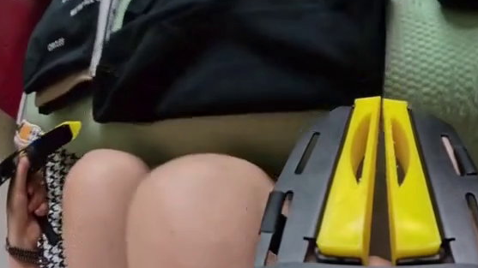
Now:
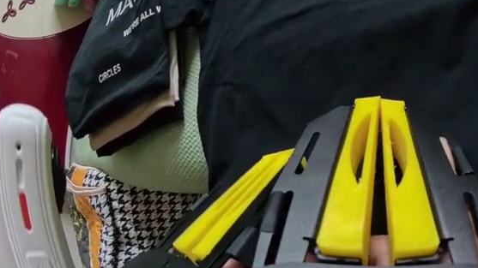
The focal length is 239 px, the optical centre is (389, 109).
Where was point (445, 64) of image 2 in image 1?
[242, 71]
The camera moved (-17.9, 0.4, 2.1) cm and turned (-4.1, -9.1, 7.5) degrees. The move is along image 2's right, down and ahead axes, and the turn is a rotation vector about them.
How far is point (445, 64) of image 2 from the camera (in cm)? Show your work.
Match in image 1: (242, 71)
Lens distortion: too large to triangulate
Depth by eye: about 22.5 cm
